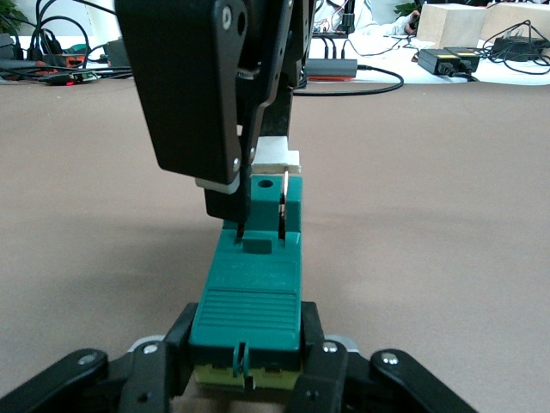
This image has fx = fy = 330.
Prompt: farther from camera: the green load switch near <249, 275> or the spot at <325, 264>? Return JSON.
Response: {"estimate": "spot at <325, 264>"}

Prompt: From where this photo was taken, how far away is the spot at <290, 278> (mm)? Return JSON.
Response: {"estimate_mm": 151}

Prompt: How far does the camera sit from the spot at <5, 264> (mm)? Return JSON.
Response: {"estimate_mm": 208}

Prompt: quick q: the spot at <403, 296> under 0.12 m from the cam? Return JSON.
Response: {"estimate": false}

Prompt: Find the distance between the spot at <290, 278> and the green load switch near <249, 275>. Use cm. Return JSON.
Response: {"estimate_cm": 1.9}

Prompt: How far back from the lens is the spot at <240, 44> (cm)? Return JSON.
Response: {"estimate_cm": 10.6}

